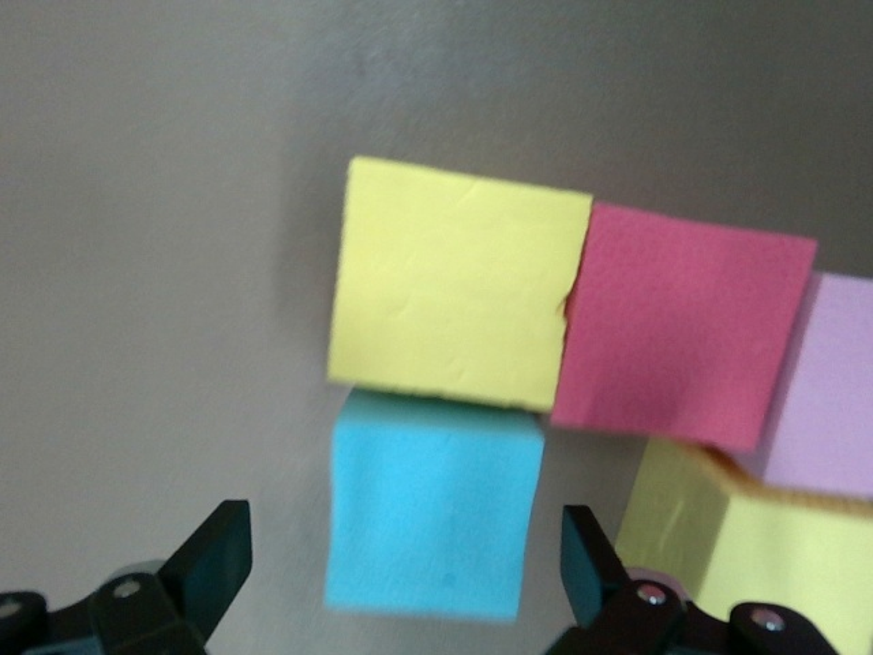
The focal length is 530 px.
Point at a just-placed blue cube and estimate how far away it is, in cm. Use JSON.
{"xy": [430, 512], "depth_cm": 14.8}
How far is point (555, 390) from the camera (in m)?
0.14
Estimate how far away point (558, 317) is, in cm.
14.0
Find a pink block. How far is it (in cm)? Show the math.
Position in the image: (686, 325)
Opposite edges: (568, 312), (784, 349)
Apparent size = sqrt((784 - 568)^2 + (349 - 312)^2) = 219 px
True size ≈ 5.9 cm
Depth = focal length * true size / apparent size = 530 * 5.9 / 219 = 14.3 cm
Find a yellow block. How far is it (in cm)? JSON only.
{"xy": [750, 560], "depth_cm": 15.5}
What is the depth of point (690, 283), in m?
0.14
